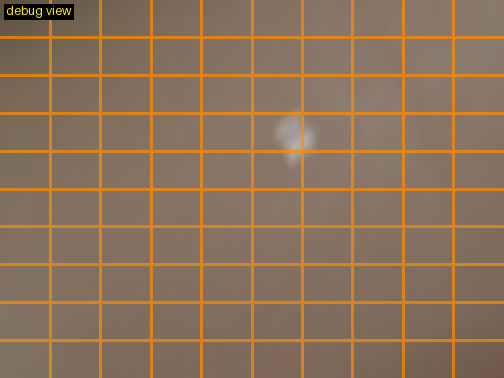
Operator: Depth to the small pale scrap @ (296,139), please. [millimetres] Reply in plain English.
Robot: Looks like 613 mm.
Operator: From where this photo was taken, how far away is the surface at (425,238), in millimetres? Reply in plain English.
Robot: 585 mm.
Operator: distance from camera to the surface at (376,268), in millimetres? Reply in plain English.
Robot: 597 mm.
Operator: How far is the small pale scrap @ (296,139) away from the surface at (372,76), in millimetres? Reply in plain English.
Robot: Around 78 mm.
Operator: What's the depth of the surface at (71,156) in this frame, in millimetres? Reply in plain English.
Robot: It's about 665 mm away.
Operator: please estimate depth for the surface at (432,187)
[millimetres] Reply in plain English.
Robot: Looks like 583 mm.
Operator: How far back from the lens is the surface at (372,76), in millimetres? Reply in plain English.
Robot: Around 595 mm.
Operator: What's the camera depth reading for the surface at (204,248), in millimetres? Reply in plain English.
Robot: The surface at (204,248) sits about 635 mm away.
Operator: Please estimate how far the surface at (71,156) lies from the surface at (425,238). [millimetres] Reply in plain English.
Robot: Close to 297 mm.
